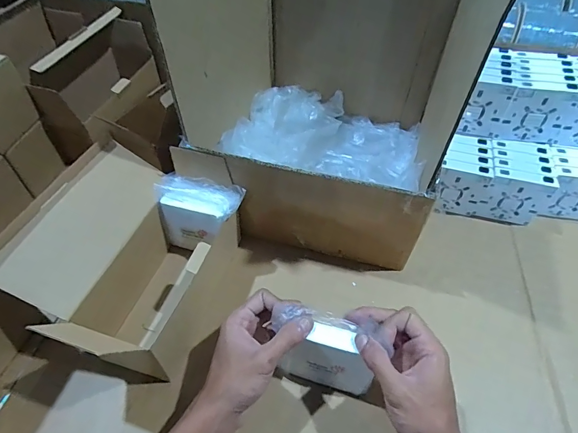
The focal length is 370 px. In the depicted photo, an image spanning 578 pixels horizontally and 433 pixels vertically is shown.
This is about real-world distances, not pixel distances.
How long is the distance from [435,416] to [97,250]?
418 mm

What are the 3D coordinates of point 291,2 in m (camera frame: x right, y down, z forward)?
(0.003, -0.330, 0.574)

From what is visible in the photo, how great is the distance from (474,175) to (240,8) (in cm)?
39.3

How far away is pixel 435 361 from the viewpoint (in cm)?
32.9

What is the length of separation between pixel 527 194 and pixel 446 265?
0.157 m

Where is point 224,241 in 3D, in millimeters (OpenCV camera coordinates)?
(-91, 35, 524)

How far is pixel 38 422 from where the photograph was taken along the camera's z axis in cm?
38.9

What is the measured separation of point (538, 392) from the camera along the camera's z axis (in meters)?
0.421

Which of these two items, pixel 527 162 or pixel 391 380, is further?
pixel 527 162

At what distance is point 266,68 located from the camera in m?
0.625

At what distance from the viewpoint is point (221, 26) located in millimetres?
449

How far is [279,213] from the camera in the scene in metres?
0.467

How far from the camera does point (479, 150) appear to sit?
1.823 feet

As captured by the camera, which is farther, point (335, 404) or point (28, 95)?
point (28, 95)

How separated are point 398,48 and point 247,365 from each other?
1.708 feet

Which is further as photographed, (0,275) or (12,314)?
(12,314)

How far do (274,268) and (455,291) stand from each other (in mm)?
246

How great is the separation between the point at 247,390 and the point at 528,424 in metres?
0.317

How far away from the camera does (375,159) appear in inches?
22.62

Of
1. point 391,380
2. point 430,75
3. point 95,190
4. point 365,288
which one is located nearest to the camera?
point 391,380

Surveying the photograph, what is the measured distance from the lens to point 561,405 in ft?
1.350

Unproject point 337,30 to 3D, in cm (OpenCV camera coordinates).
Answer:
(7.7, -29.8, 59.5)

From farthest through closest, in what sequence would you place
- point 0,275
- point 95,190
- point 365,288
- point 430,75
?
point 430,75 → point 365,288 → point 95,190 → point 0,275
